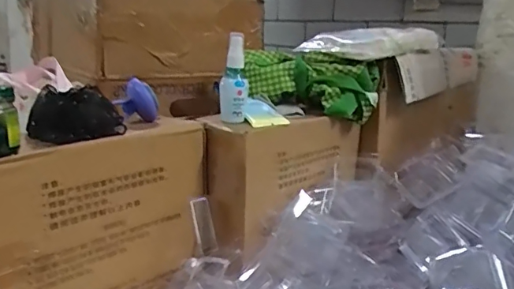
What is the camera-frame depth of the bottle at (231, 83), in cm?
66.4
